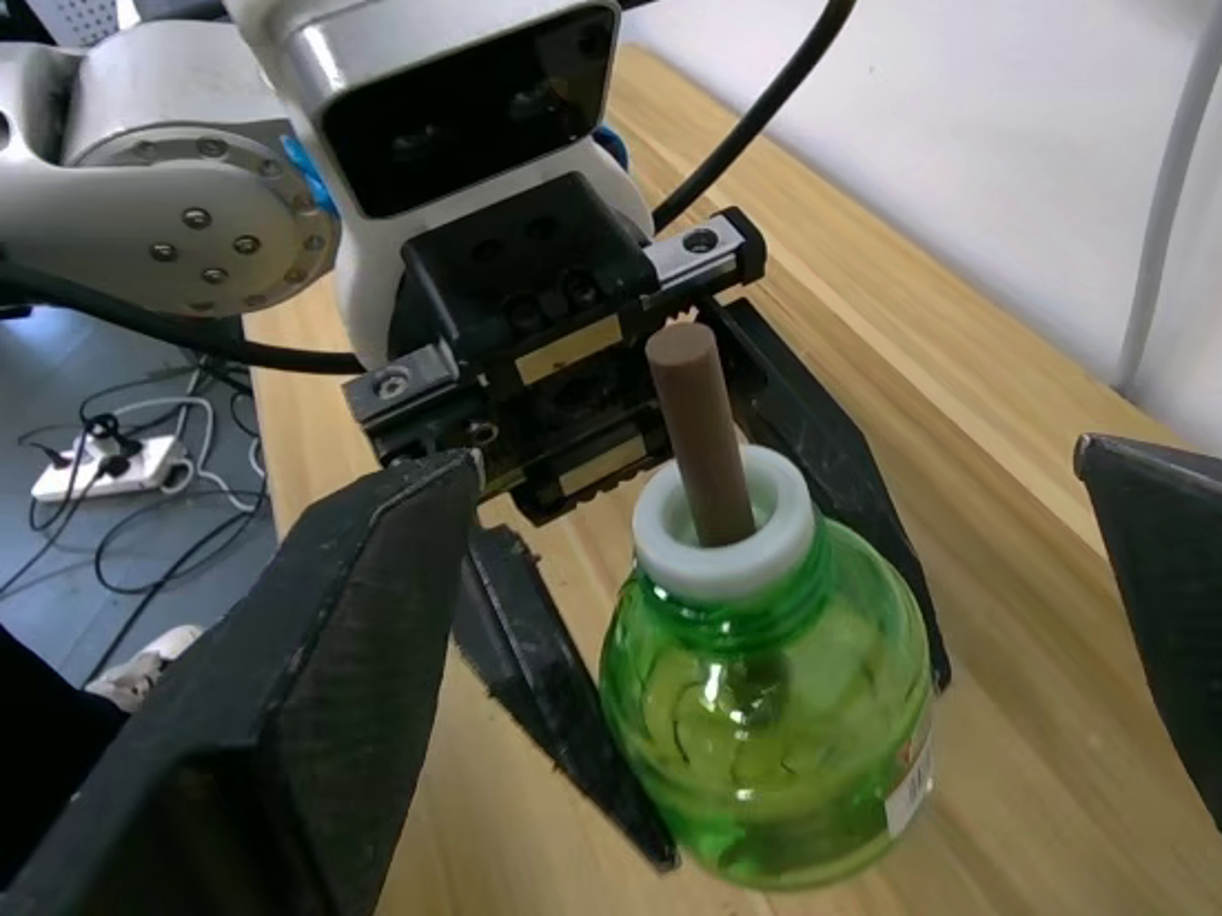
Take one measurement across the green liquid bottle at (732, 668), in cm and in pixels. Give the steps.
True size ≈ 4.1 cm
Endpoints: (602, 668), (928, 668)
Size in the image = 928 − 602 = 326 px
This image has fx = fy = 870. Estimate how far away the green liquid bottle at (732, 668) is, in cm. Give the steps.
Depth = focal length × true size ÷ size in the image = 870 × 4.1 ÷ 326 = 10.9 cm
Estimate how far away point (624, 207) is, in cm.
16.6
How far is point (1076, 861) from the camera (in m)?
0.204
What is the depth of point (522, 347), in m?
0.129
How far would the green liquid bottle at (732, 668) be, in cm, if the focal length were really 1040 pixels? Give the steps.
Depth = focal length × true size ÷ size in the image = 1040 × 4.1 ÷ 326 = 13.1 cm
